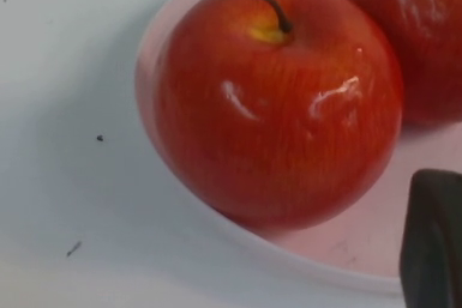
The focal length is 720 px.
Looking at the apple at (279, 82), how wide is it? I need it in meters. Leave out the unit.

0.076

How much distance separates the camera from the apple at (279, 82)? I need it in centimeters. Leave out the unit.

20.2

